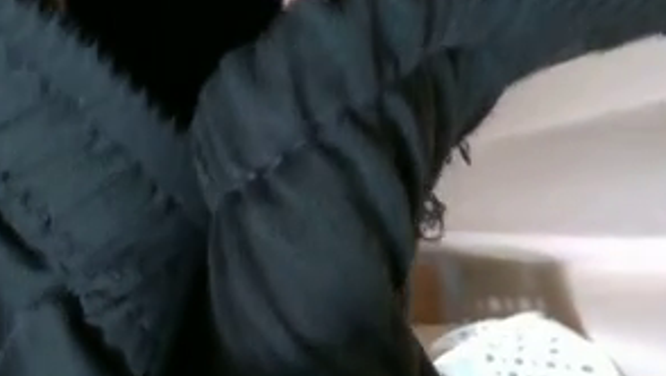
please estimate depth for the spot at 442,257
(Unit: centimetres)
132.8 cm
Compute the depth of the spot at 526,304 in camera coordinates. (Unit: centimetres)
115.2 cm
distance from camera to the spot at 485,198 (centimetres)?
111.8 cm
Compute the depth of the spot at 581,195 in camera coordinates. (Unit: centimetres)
92.3 cm
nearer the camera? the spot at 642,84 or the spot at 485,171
The spot at 642,84
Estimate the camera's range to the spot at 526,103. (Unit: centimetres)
94.6 cm
